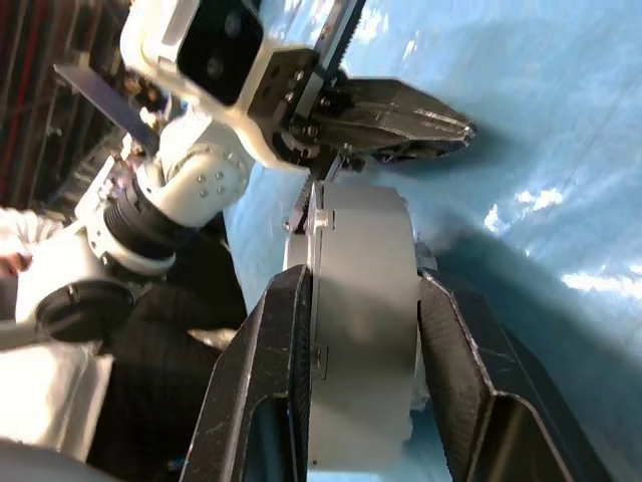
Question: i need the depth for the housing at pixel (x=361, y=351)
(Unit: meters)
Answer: 0.086 m

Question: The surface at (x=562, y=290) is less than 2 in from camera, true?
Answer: no

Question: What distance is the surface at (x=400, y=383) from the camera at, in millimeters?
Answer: 86 mm

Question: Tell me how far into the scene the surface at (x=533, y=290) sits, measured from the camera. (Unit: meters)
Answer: 0.109 m

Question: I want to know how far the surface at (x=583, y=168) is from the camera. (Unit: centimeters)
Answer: 10.7 cm

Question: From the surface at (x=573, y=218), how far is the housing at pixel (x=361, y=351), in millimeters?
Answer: 69 mm

